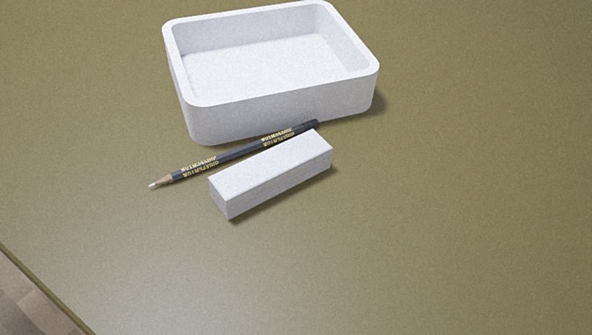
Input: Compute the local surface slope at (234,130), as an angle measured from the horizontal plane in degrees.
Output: About 90°
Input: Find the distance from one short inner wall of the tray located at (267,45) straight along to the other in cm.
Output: About 15cm
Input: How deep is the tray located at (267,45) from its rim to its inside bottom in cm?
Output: About 3cm
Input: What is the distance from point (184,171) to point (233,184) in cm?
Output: About 5cm
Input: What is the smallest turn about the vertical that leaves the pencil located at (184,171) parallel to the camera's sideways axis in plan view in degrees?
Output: About 31°
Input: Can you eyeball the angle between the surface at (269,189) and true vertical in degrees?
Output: About 0°
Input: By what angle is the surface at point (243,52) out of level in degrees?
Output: About 0°
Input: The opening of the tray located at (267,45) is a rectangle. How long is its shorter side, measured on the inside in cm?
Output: About 11cm
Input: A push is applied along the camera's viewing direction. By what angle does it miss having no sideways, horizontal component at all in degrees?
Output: About 42°
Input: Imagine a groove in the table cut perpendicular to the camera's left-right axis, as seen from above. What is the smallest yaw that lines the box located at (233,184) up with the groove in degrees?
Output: About 52°
